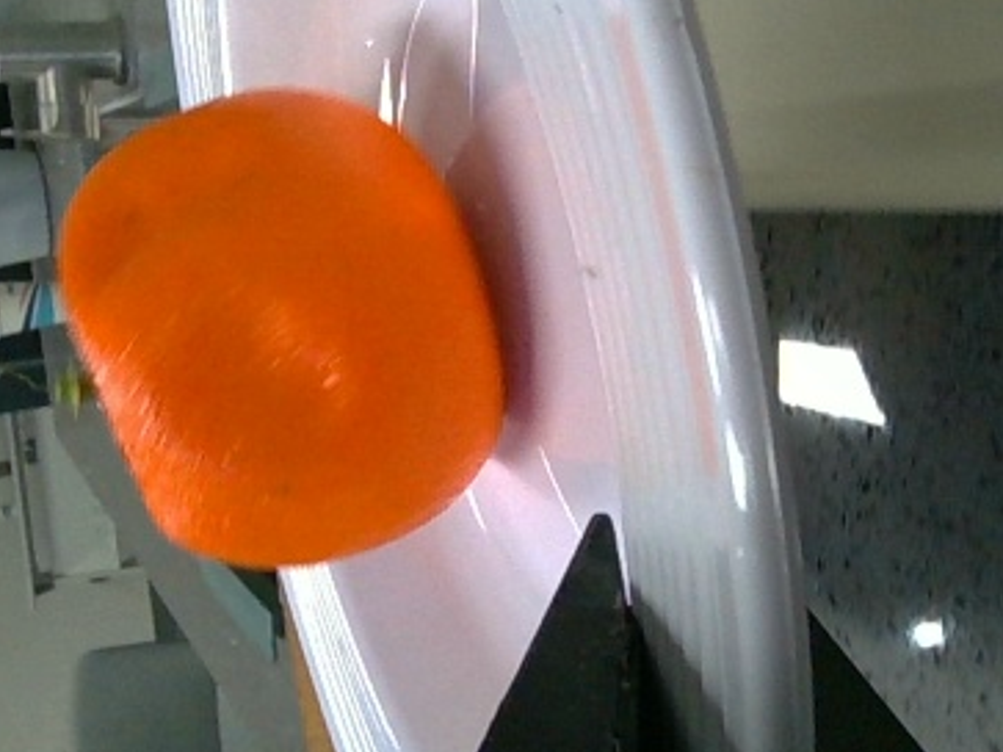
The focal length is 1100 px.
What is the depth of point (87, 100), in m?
0.86
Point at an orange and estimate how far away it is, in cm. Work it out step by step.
Location: (280, 313)
Edge pixels: (202, 107), (371, 546)
Span in the image = √((371 - 202)² + (546 - 107)²) = 470 px
Real span ≈ 6.5 cm
Depth = focal length · real span / span in the image = 1100 · 6.5 / 470 = 15.2 cm
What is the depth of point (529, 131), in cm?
14.7
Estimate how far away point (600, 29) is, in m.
0.07
